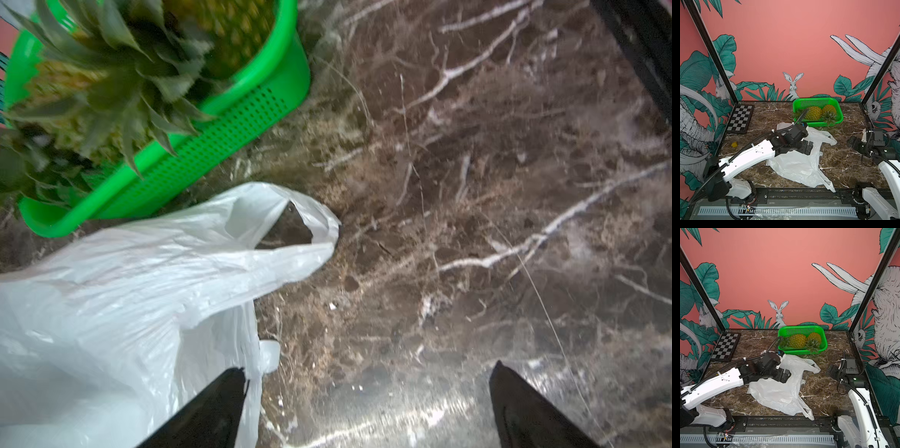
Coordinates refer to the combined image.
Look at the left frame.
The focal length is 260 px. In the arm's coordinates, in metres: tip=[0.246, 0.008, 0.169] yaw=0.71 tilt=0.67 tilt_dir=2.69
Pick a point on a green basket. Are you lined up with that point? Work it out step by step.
Green basket: at (246, 117)
Going straight down, the gripper lands at: (417, 316)
Error right in the picture: about -0.161 m
Error up in the picture: about 0.183 m
Picture right, in the arm's axes = (cos(yaw), sin(yaw)) = (cos(0.71), sin(0.71)) = (0.758, 0.652)
Picture up, in the arm's axes = (-sin(yaw), cos(yaw)) = (-0.652, 0.758)
Move = error right * picture right + error up * picture up = -0.161 * (0.758, 0.652) + 0.183 * (-0.652, 0.758) = (-0.241, 0.034) m
New position = tip + move = (0.246, 0.008) + (-0.241, 0.034) = (0.005, 0.042) m
Distance to move = sqrt((-0.241)^2 + 0.034^2) = 0.243 m
Lined up (within 0.02 m)? 0.243 >= 0.02, so no
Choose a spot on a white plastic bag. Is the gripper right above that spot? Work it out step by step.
White plastic bag: at (112, 317)
Going straight down, the gripper lands at: (417, 316)
Error right in the picture: about -0.237 m
Error up in the picture: about 0.002 m
Picture right, in the arm's axes = (cos(yaw), sin(yaw)) = (cos(0.71), sin(0.71)) = (0.758, 0.652)
Picture up, in the arm's axes = (-sin(yaw), cos(yaw)) = (-0.652, 0.758)
Move = error right * picture right + error up * picture up = -0.237 * (0.758, 0.652) + 0.002 * (-0.652, 0.758) = (-0.181, -0.153) m
New position = tip + move = (0.246, 0.008) + (-0.181, -0.153) = (0.065, -0.145) m
Distance to move = sqrt((-0.181)^2 + (-0.153)^2) = 0.237 m
Lined up (within 0.02 m)? 0.237 >= 0.02, so no
